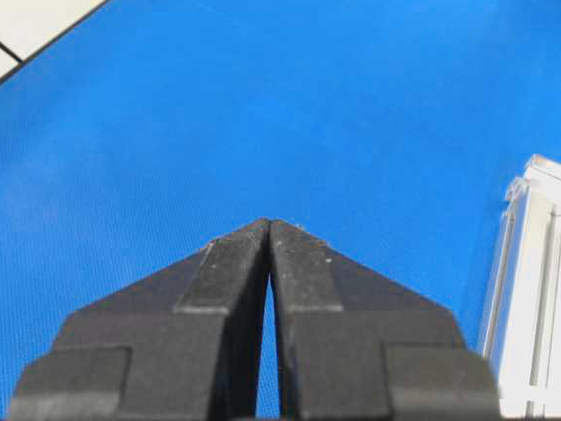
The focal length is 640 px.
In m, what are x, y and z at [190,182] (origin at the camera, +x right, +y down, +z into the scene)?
(-0.041, -0.013, 0.294)

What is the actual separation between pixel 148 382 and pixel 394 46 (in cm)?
36.1

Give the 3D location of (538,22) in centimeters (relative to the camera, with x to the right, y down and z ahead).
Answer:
(18.9, -13.8, 47.0)

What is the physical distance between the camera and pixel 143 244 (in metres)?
0.27

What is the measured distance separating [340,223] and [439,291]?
0.177 feet

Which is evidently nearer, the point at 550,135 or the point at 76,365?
the point at 76,365

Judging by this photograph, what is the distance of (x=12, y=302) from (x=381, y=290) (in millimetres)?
180

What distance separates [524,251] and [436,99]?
13.1 cm

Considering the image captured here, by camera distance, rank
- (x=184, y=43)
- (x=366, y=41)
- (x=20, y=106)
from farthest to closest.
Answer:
(x=366, y=41), (x=184, y=43), (x=20, y=106)

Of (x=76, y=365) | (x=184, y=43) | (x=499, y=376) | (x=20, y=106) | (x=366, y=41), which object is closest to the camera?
(x=76, y=365)

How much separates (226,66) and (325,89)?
0.06 metres

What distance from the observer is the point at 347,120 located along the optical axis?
0.35 m

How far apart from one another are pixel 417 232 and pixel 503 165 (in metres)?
0.08

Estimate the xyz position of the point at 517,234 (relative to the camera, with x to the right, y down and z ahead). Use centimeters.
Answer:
(10.7, 1.1, 29.1)

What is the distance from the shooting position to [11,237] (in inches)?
10.01

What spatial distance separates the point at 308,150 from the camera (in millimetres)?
326

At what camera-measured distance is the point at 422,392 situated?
0.254 ft

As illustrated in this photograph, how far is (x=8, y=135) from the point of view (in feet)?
0.95

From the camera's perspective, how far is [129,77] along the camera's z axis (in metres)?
0.33

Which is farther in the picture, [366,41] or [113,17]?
[366,41]

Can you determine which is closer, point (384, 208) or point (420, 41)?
point (384, 208)

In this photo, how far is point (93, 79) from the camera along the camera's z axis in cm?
32.4

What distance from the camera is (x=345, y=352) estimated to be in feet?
0.27
